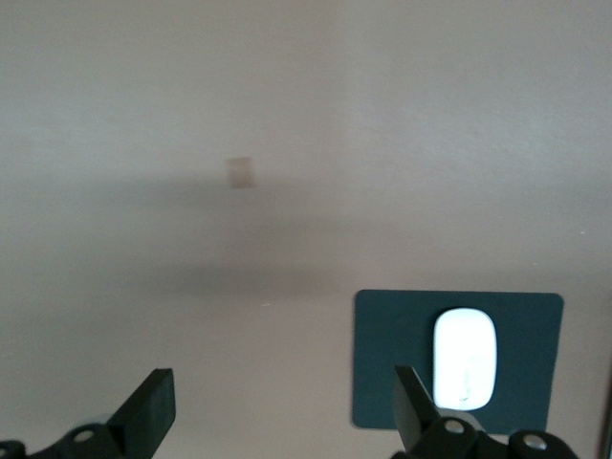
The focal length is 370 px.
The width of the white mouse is 6.1 cm.
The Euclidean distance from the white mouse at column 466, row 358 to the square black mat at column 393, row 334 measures 7.2 cm.
